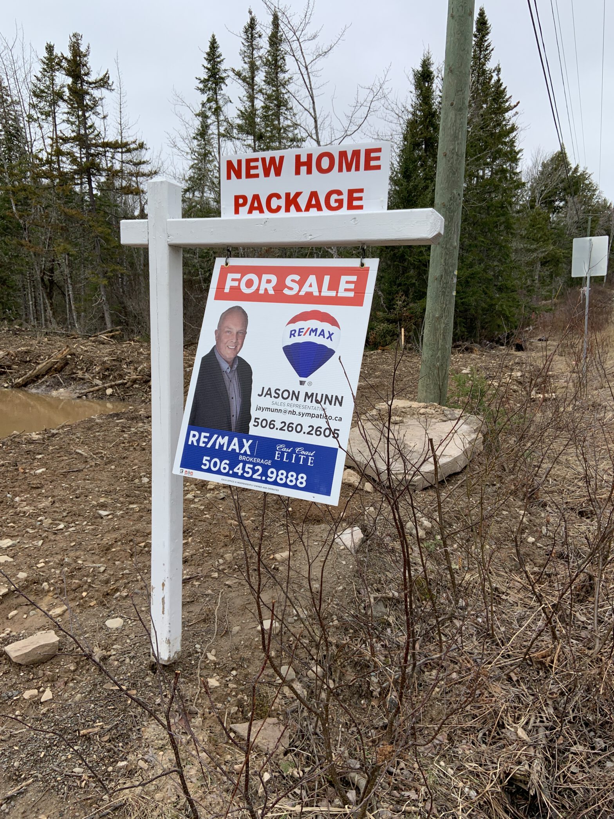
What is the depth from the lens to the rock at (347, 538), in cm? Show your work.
Edges: (355, 526), (341, 548)
Physical size across the view ≈ 16.2 cm
Size in pixels = √((355 - 341)² + (548 - 526)²) = 26 px
Focal length ≈ 520 px
Depth = focal length · physical size / size in pixels = 520 · 16.2 / 26 = 324.0 cm
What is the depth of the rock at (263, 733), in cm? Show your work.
Edges: (233, 731), (288, 731)
Physical size across the view ≈ 20.6 cm
Size in pixels = 288 - 233 = 55 px
Depth = focal length · physical size / size in pixels = 520 · 20.6 / 55 = 194.8 cm
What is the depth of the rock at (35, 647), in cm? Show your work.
Edges: (10, 658), (59, 638)
Physical size across the view ≈ 23.0 cm
Size in pixels = √((59 - 10)² + (658 - 638)²) = 53 px
Depth = focal length · physical size / size in pixels = 520 · 23.0 / 53 = 225.7 cm
